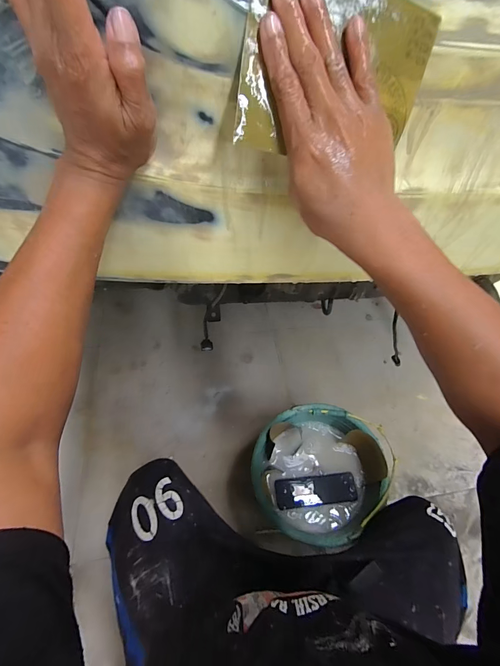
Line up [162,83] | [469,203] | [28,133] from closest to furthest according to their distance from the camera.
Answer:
[162,83] → [28,133] → [469,203]

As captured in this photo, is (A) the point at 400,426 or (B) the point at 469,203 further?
(A) the point at 400,426

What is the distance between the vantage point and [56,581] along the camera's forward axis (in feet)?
0.66

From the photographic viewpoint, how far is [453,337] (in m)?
0.24

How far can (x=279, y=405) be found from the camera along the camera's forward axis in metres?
1.02

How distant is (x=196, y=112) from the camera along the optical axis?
261 millimetres

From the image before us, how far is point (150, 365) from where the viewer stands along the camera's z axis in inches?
41.47

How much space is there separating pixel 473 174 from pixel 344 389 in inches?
32.07

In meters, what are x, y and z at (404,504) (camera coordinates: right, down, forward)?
(0.306, 0.340, 0.629)

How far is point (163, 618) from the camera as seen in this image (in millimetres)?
462

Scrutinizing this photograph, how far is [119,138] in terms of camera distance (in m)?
0.22

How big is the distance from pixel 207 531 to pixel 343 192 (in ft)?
1.87

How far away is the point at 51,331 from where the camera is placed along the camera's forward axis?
0.24 meters

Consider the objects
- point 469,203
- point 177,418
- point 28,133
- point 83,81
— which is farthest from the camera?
point 177,418

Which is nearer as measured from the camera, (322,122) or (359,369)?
(322,122)

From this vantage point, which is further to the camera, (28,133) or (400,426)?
(400,426)

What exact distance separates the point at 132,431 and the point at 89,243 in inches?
31.98

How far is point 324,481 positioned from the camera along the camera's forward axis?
2.479ft

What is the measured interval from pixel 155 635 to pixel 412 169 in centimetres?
67.8

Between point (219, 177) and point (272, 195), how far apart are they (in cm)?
5.3

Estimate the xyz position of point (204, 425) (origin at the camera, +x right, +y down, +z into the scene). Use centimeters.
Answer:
(-13.5, 27.5, 94.7)

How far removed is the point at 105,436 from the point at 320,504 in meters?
0.63

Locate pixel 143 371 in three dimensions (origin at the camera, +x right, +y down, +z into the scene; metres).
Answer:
(-0.350, 0.127, 1.044)
